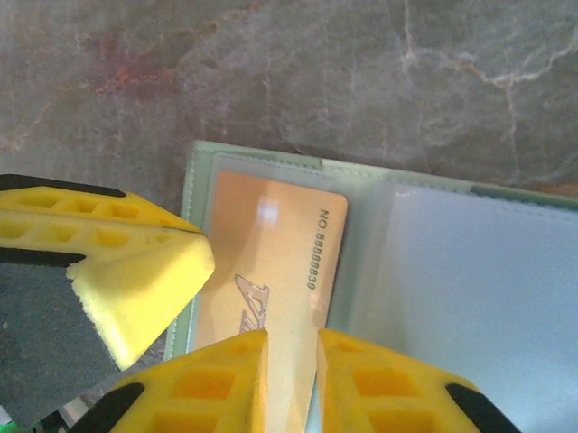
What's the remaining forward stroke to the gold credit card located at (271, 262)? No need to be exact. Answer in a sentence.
Along the gripper's pointing direction, the gold credit card located at (271, 262) lies ahead of the fingertips by 3 centimeters.

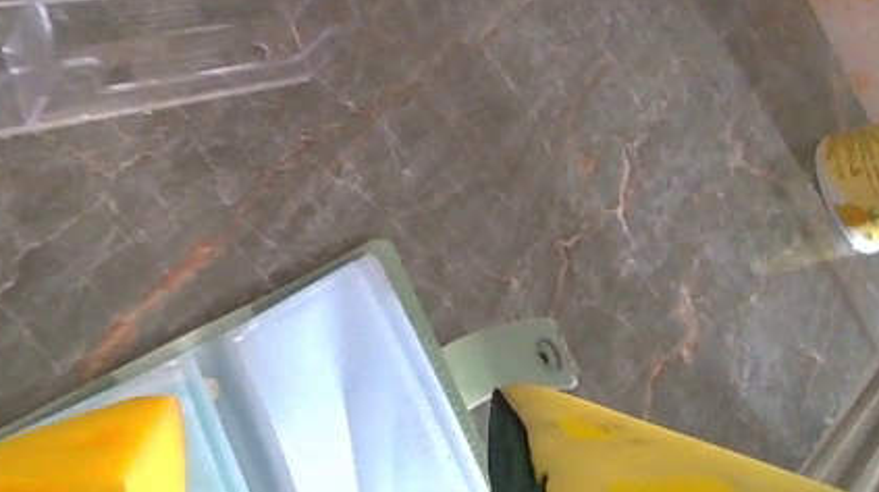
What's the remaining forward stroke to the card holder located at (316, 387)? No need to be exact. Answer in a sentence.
Along the gripper's pointing direction, the card holder located at (316, 387) lies ahead of the fingertips by 10 centimeters.

